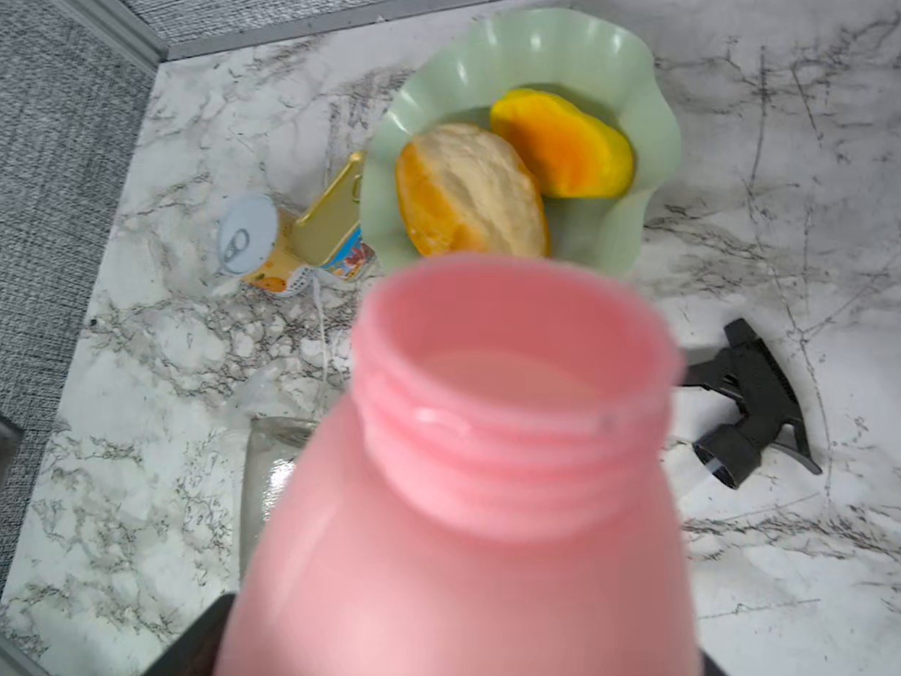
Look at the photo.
Is the fingertip distance to the green wavy plate @ 656,125 shorter than 0.1 m? Write 1 for yes and 0 for no. Answer: 0
I want to know how far the black nozzle @ 745,410 is from the camera. (in m) Answer: 0.302 m from the camera.
How far away is the thin pale tube @ 323,338 from the hand's fingertips, in m? Answer: My estimate: 0.386 m.
How far is the black nozzle @ 745,410 laterally from where the fingertips are, in m? Answer: 0.189 m to the right to line up with the black nozzle @ 745,410.
